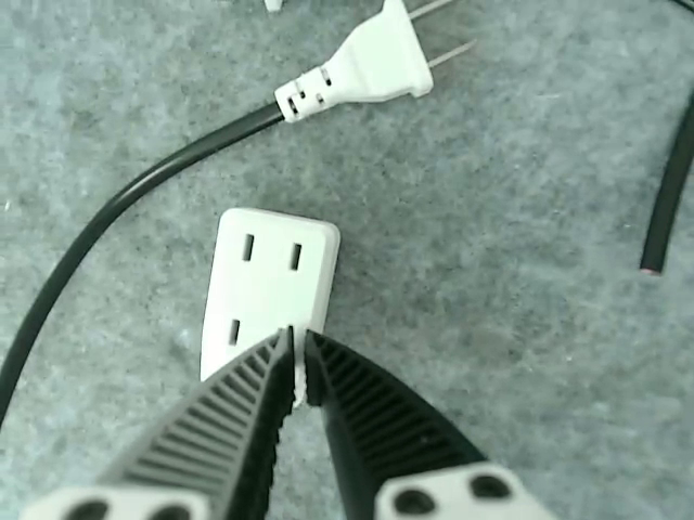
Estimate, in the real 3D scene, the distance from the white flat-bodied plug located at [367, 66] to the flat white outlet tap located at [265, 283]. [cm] 6.0 cm.
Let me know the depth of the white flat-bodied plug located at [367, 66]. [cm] 12.4 cm.
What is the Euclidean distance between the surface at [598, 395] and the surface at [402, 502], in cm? 8.8 cm.
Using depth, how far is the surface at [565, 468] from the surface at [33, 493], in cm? 16.1 cm.
